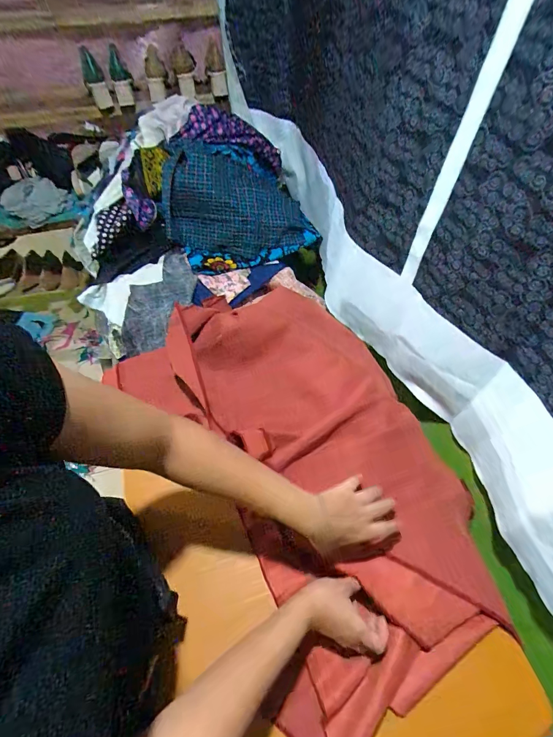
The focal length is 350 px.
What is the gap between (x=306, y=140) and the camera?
1168 millimetres

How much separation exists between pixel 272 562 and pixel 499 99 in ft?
2.26

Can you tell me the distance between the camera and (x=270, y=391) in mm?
645

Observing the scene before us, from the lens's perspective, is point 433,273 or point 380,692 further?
point 433,273

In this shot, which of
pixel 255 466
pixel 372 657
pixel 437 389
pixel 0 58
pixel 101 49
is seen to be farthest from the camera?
pixel 0 58

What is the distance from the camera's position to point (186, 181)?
888 millimetres

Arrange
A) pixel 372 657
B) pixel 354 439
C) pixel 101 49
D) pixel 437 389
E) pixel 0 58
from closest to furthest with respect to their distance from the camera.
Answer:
pixel 372 657
pixel 354 439
pixel 437 389
pixel 101 49
pixel 0 58

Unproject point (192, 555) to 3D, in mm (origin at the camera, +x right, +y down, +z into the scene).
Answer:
(-126, 281, 518)

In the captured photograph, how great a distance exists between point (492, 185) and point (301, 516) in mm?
494

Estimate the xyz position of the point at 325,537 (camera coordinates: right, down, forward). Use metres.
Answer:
(0.059, 0.205, 0.418)

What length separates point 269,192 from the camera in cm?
96.4

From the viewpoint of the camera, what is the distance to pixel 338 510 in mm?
436

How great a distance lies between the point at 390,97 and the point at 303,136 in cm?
69.0

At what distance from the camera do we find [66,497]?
1.327 ft

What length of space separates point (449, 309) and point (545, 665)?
0.65 m

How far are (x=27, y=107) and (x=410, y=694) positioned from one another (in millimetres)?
2118

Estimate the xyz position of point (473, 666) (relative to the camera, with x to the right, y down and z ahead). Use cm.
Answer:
(29.6, 44.6, 51.8)

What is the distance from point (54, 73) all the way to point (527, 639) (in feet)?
6.68

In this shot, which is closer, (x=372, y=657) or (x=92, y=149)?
(x=372, y=657)

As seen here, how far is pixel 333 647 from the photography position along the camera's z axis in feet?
1.49

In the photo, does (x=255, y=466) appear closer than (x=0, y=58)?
Yes

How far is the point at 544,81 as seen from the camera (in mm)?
370

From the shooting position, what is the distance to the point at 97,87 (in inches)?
42.70
